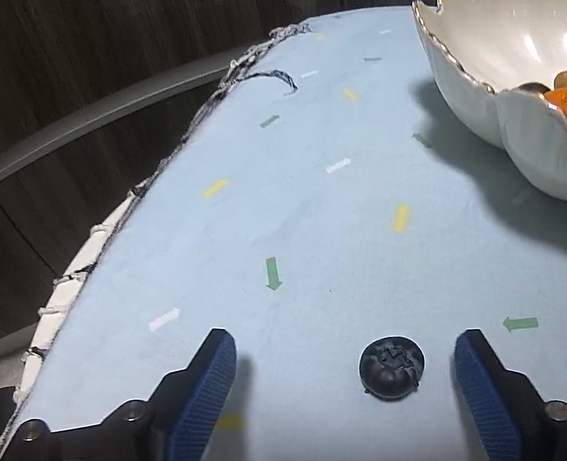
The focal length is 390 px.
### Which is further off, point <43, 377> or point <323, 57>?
point <323, 57>

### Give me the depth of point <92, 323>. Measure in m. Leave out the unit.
0.16

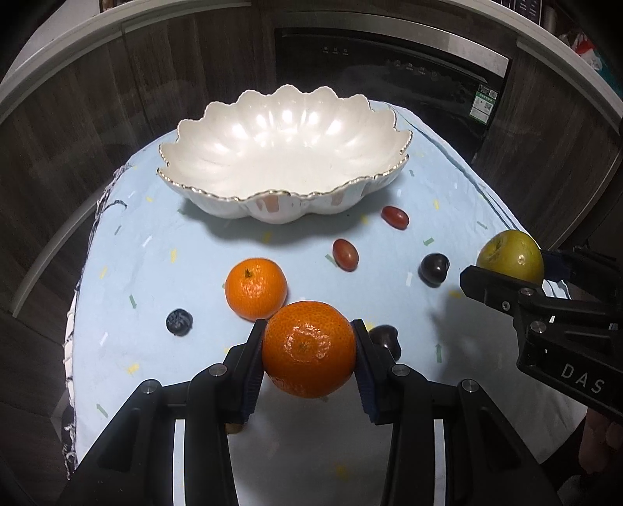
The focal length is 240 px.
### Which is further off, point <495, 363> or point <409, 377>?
point <495, 363>

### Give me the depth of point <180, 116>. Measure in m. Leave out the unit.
0.45

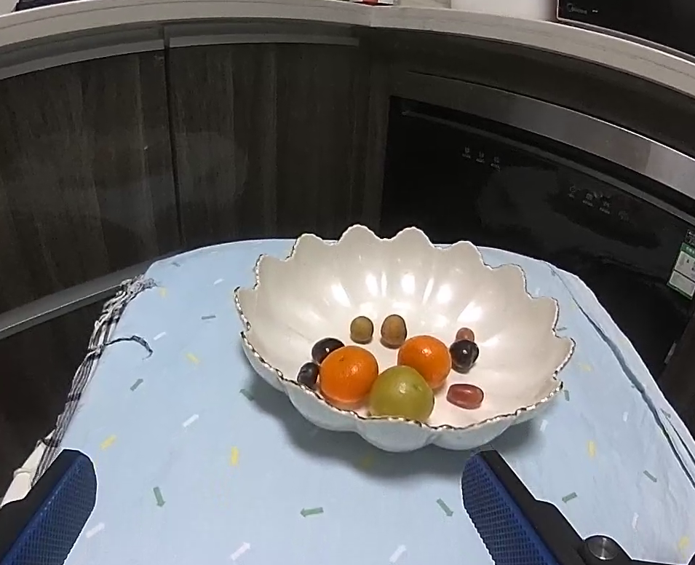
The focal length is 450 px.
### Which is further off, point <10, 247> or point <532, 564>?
point <10, 247>

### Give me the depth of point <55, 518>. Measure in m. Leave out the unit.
0.07

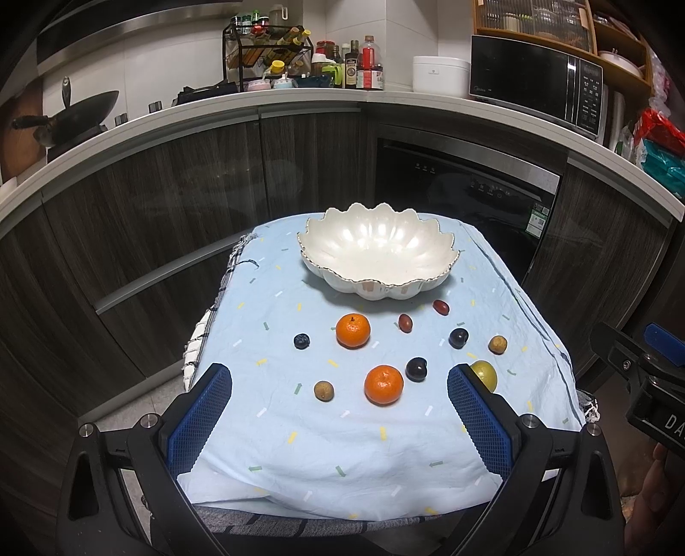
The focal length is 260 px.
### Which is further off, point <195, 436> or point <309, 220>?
point <309, 220>

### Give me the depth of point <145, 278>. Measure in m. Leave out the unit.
0.56

